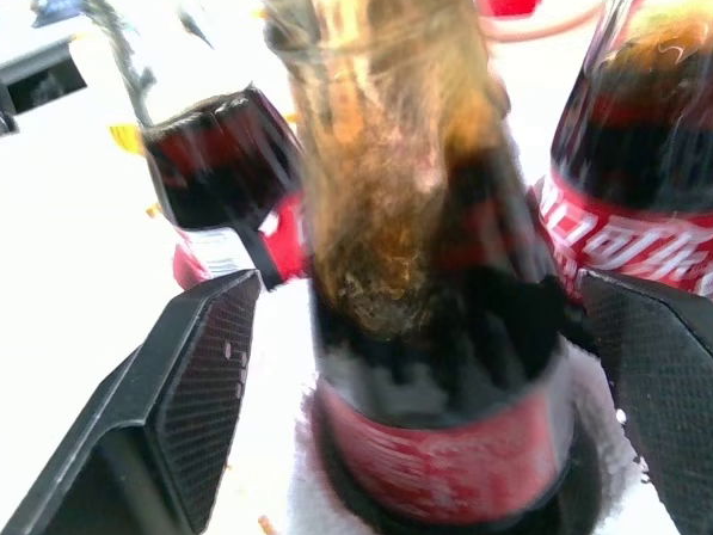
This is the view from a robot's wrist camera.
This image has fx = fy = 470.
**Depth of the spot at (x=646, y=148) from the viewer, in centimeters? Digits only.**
11.5

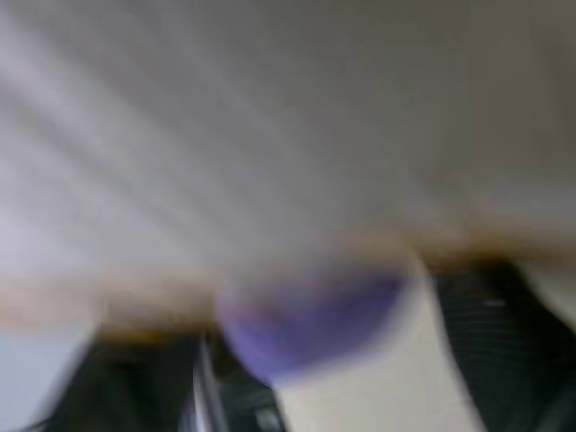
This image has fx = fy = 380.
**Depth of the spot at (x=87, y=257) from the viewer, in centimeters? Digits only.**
8.1

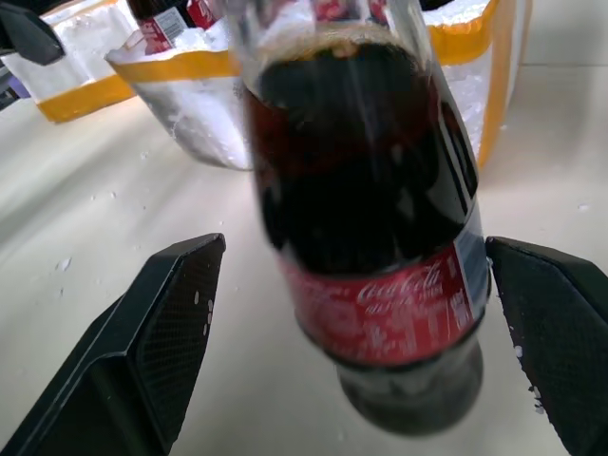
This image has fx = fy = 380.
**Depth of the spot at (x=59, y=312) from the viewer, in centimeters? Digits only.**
25.6

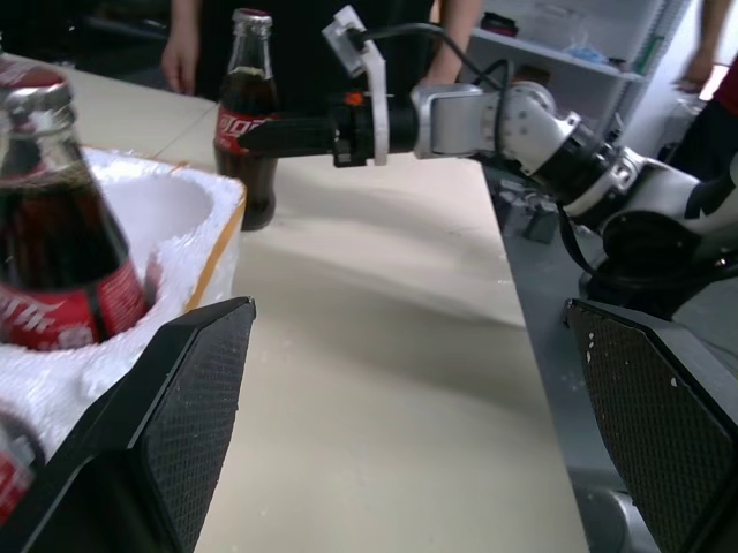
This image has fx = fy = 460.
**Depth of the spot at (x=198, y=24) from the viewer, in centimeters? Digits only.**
76.1

